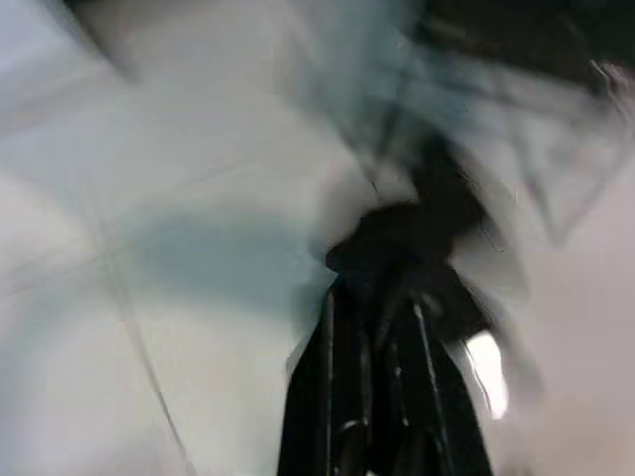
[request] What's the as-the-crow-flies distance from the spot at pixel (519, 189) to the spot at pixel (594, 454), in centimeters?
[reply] 51.0 cm.
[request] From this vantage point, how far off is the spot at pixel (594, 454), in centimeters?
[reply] 78.9 cm.
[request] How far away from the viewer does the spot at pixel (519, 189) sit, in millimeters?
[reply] 871 mm.
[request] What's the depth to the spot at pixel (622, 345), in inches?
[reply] 32.5 in.
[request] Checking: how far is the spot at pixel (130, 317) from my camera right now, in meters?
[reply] 0.788 m.
